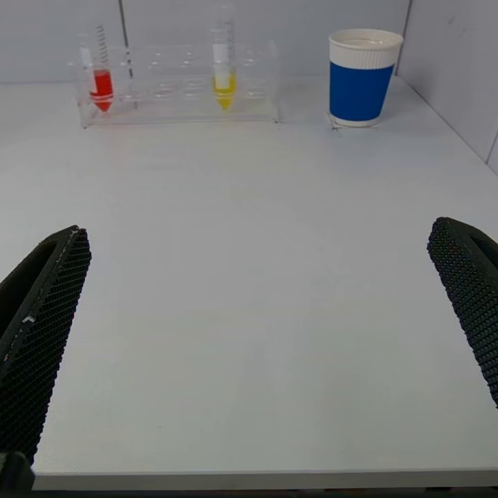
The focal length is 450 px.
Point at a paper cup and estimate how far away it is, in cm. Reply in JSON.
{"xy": [364, 49], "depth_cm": 45.6}
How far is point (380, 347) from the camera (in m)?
0.266
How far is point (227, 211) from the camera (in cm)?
38.5
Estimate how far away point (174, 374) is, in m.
0.255
